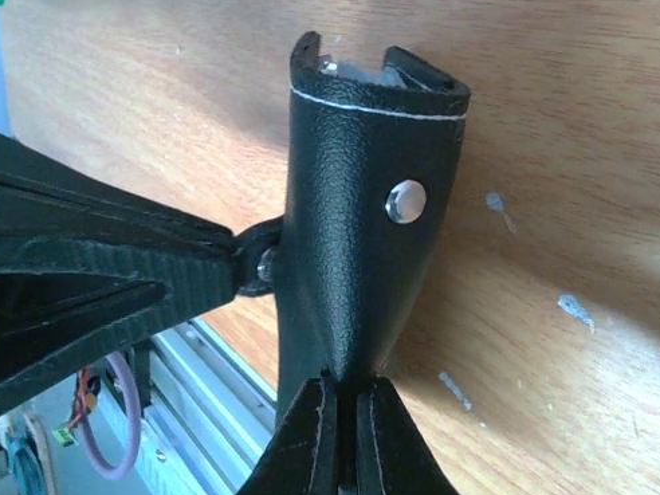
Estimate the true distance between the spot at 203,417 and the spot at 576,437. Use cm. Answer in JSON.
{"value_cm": 21.2}
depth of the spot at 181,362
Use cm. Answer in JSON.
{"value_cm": 29.5}
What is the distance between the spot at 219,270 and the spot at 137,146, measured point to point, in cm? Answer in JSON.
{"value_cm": 19.3}
